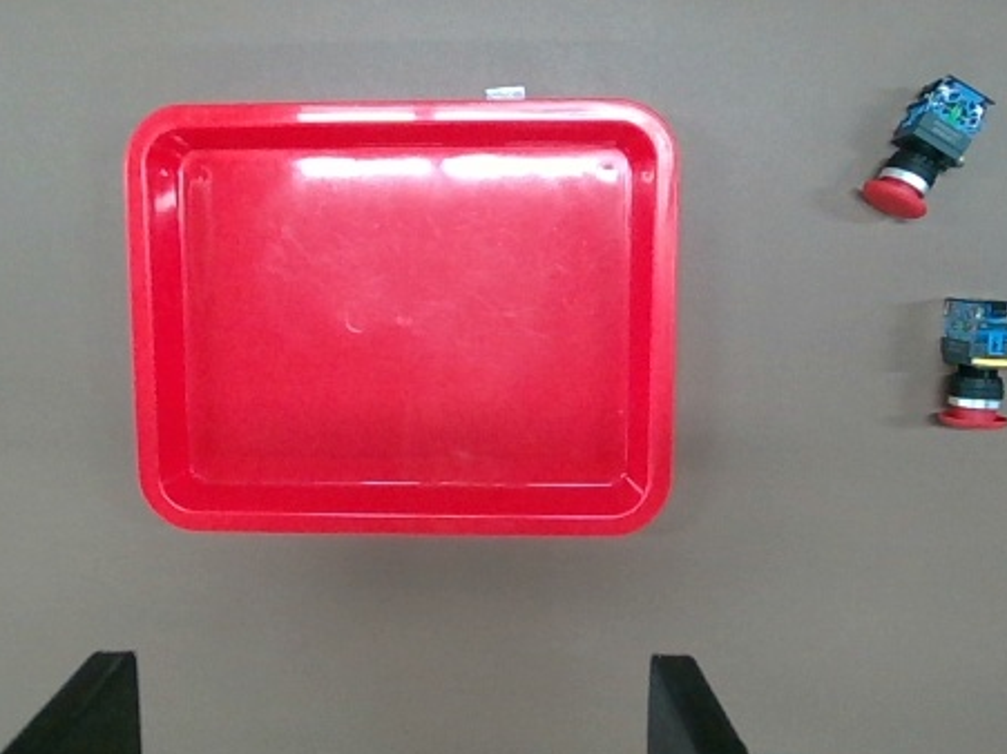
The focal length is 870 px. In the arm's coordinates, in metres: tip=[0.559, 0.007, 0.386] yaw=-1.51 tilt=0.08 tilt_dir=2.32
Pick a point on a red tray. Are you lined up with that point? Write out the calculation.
Red tray: pixel (400, 317)
Where the gripper would land: (473, 354)
Offset right in the image ≈ -0.047 m
Offset up in the image ≈ 0.026 m
Image right, in the arm's axes = (cos(yaw), sin(yaw)) = (cos(-1.51), sin(-1.51)) = (0.061, -0.998)
Image up, in the arm's axes = (-sin(yaw), cos(yaw)) = (0.998, 0.061)
Move = offset right · image right + offset up · image up = -0.047 · (0.061, -0.998) + 0.026 · (0.998, 0.061) = (0.023, 0.048) m
Goal = tip + move = (0.559, 0.007) + (0.023, 0.048) = (0.582, 0.055) m
Distance to move = √(0.023² + 0.048²) = 0.053 m
Lined up (within 0.02 m)? 0.053 ≥ 0.02, so no
